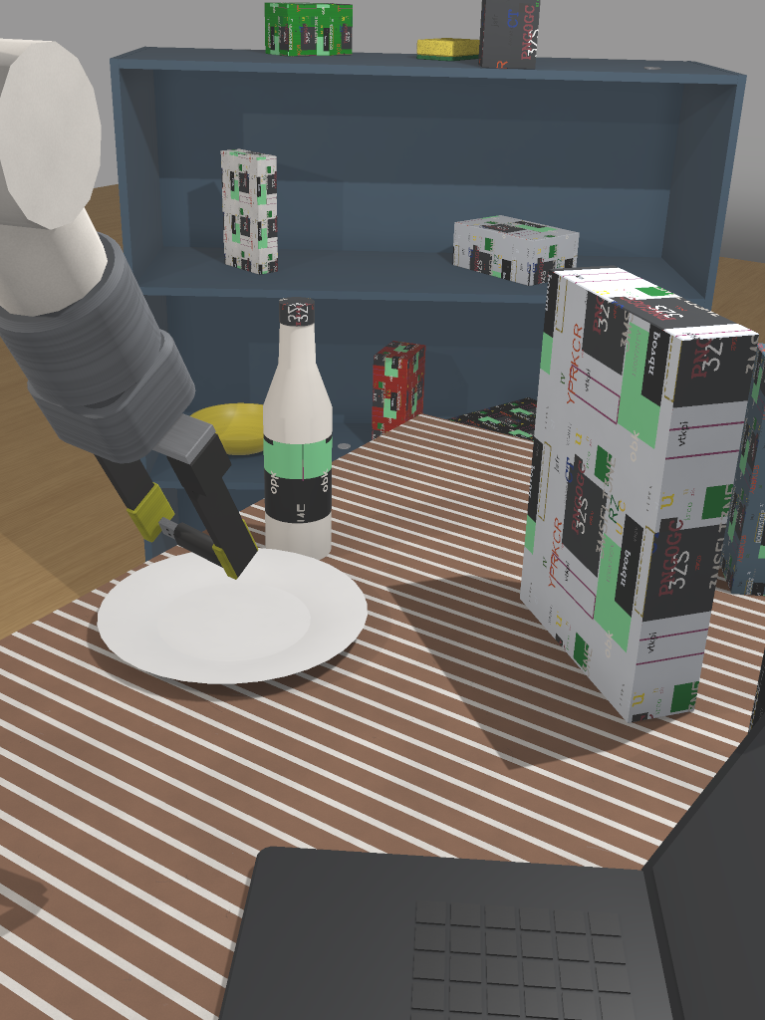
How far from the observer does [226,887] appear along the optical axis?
0.657 meters

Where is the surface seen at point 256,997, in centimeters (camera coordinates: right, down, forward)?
(-6.3, 24.6, 57.2)

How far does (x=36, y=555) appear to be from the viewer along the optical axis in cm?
231.0

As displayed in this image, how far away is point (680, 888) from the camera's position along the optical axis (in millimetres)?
613

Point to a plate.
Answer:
(232, 618)

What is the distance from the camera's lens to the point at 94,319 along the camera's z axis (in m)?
0.460

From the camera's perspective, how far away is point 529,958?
0.599 metres

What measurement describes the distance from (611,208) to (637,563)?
1318mm

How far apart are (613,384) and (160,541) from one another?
4.380 ft

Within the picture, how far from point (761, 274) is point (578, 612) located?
423.1 centimetres

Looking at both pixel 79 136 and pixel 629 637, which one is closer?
pixel 79 136

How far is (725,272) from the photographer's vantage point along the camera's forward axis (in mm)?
4724

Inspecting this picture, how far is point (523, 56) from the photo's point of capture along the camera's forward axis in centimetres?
159.1

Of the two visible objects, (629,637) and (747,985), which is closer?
(747,985)

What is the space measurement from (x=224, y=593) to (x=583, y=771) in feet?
1.143

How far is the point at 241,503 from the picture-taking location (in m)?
2.174

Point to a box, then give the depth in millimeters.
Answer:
(633, 481), 765 millimeters

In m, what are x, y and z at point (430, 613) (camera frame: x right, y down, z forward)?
(0.040, 0.086, 0.945)
